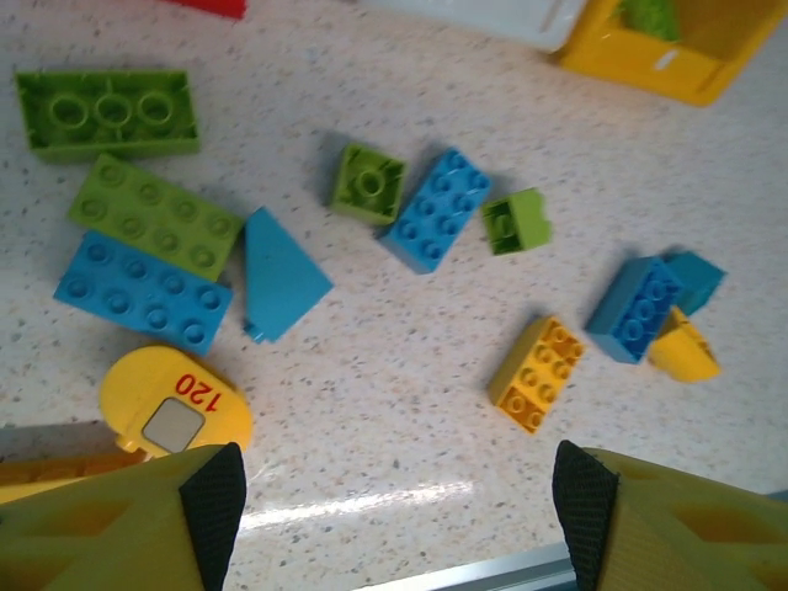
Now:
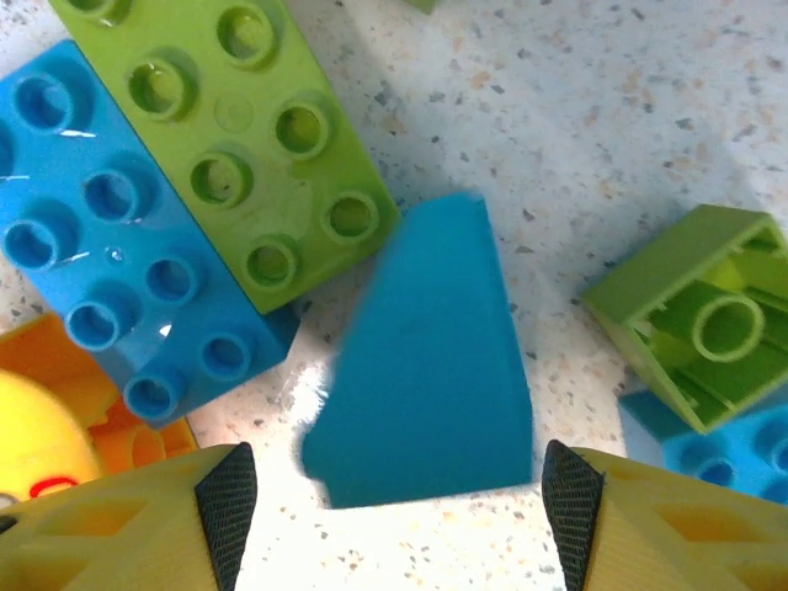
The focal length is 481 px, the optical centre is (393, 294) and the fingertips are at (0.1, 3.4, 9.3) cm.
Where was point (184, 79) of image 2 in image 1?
[137, 219]
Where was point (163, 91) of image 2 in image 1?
[131, 227]
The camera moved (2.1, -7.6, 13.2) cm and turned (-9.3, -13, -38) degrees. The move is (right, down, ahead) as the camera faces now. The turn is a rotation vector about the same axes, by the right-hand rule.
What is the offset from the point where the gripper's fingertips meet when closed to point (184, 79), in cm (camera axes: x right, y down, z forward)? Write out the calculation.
In image 1: (137, 219)
Lens distortion: small
Corrected for the turn = (137, 219) rotated by (9.3, 13, 38) degrees = (367, 42)
Disparity in x = 367 - 184 = 183 px
Pixels from centre = 367 - 393 = -26 px
Depth = (focal length × move right - pixels from centre × move ahead) / disparity = (481 × 2.1 - (-26) × 13.2) / 183 = (1010.1 - (-343.2)) / 183 = 1353.3 / 183 = 7.4 cm
Right of the camera = (x - centre x) × depth / focal length = (184 - 393) × 7.4 / 481 = -3.2 cm
Down from the camera = (y - centre y) × depth / focal length = (79 - 294) × 7.4 / 481 = -3.3 cm
From the fingertips = (right, down, depth) - fingertips = (-3.2, -3.3, 7.4) - (0.1, 3.4, 9.3) = (-3.3, -6.7, -1.9) cm
Between the fingers? no
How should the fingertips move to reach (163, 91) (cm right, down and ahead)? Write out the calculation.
In image 1: (131, 227)
Lens distortion: small
Corrected for the turn = (131, 227) rotated by (9.3, 13, 38) degrees = (358, 46)
Disparity in x = 358 - 163 = 195 px
Pixels from centre = 358 - 393 = -35 px
Depth = (focal length × move right - pixels from centre × move ahead) / disparity = (481 × 2.1 - (-35) × 13.2) / 195 = (1010.1 - (-462)) / 195 = 1472.1 / 195 = 7.5 cm
Right of the camera = (x - centre x) × depth / focal length = (163 - 393) × 7.5 / 481 = -3.6 cm
Down from the camera = (y - centre y) × depth / focal length = (91 - 294) × 7.5 / 481 = -3.2 cm
From the fingertips = (right, down, depth) - fingertips = (-3.6, -3.2, 7.5) - (0.1, 3.4, 9.3) = (-3.7, -6.6, -1.8) cm
Between the fingers? no
